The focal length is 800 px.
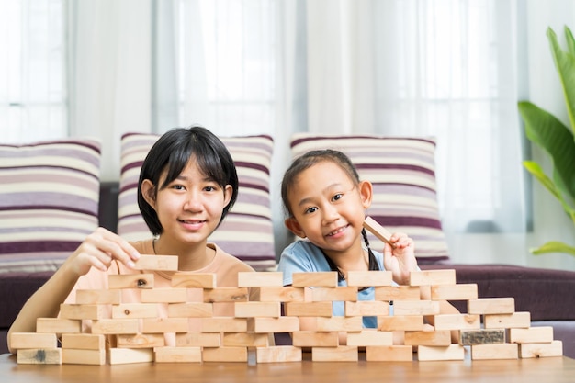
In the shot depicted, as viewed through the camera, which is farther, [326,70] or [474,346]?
[326,70]

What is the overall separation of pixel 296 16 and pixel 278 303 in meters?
2.57

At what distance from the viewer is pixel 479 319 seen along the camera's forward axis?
3.38 ft

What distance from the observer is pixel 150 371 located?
0.91 metres

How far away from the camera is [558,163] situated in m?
3.32

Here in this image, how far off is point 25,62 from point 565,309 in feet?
7.63

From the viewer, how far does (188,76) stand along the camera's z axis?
3.33 metres

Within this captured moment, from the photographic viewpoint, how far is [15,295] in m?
2.28

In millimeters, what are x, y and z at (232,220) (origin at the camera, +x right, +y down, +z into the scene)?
(-194, 104, 2820)

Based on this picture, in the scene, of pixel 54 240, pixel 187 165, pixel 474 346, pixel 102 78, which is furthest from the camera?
pixel 102 78

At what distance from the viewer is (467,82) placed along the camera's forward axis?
3.43 metres

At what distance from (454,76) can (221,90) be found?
999 millimetres

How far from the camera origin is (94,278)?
142cm

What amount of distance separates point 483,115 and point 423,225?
0.76 m

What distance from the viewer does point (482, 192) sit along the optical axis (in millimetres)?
3424

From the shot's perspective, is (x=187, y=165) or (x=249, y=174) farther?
(x=249, y=174)

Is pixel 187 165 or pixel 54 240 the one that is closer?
pixel 187 165

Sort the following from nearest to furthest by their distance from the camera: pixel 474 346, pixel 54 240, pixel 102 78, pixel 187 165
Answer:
pixel 474 346 < pixel 187 165 < pixel 54 240 < pixel 102 78

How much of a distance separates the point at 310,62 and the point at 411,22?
481 mm

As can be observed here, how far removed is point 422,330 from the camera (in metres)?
1.00

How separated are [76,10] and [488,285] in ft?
6.75

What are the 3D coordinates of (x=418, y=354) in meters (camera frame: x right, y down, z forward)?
(0.17, 0.21, 1.01)

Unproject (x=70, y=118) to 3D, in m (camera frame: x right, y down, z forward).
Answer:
(-0.91, -0.30, 3.34)
